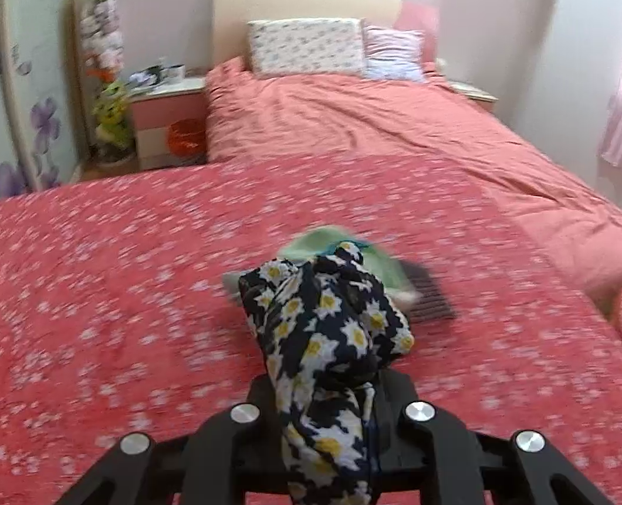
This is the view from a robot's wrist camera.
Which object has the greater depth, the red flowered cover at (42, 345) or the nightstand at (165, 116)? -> the nightstand
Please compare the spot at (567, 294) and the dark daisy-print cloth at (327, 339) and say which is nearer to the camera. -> the dark daisy-print cloth at (327, 339)
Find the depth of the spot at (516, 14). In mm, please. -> 2121 millimetres
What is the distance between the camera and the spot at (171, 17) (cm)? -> 167.7 centimetres
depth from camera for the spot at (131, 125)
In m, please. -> 1.868 metres
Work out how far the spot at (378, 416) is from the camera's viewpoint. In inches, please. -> 3.1 inches
